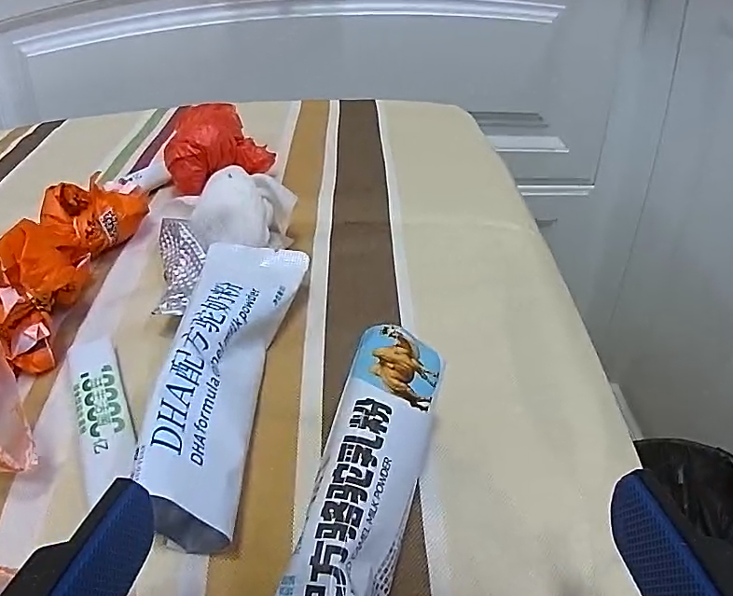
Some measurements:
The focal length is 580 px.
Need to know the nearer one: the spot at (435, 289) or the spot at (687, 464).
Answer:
the spot at (435, 289)
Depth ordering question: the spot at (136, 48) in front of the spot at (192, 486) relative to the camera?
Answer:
nope
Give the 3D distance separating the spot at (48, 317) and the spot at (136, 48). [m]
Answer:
0.434 m
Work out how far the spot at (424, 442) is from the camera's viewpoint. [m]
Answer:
0.155 m
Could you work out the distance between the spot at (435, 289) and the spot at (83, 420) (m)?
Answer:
0.151 m
